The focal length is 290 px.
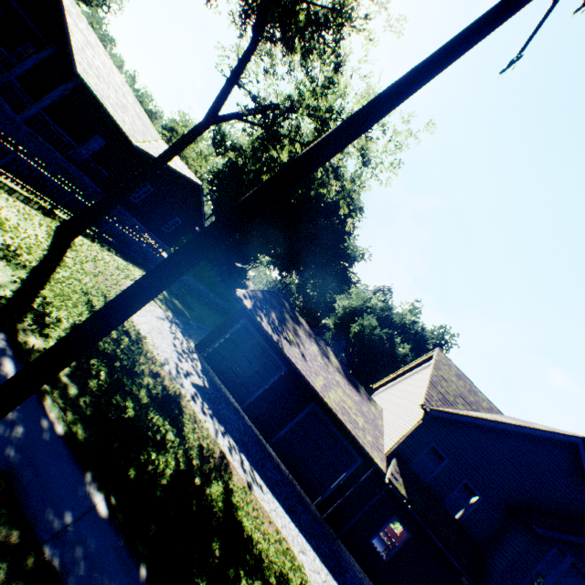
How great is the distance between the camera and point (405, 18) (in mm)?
11719

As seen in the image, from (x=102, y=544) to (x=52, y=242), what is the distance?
370 inches

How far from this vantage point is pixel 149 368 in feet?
30.6

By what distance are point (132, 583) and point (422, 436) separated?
43.5 feet

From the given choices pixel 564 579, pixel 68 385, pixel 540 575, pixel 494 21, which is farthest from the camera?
pixel 540 575

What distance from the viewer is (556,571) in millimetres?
11570

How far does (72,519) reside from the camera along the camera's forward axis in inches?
158

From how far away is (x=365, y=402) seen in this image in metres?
17.3

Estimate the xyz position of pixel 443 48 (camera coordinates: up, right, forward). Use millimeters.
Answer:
(2417, 1501, 2902)

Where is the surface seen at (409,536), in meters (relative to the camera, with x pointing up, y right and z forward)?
(-10.83, 5.22, 13.01)

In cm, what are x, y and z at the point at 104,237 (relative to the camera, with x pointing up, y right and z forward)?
(282, -958, 1491)

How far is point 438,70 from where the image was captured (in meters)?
2.93

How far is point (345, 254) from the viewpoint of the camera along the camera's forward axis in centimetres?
4409

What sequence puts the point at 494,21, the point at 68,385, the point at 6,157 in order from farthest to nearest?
the point at 6,157, the point at 68,385, the point at 494,21

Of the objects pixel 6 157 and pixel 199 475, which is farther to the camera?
pixel 6 157

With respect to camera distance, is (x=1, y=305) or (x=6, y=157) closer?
(x=1, y=305)

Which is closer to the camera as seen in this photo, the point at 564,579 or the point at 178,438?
the point at 178,438

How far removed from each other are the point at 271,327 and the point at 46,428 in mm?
10552

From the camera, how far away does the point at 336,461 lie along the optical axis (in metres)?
13.9

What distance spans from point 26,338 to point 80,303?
2.89 meters

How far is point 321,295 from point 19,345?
4272cm

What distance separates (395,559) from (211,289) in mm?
31002

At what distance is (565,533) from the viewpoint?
11.4 metres
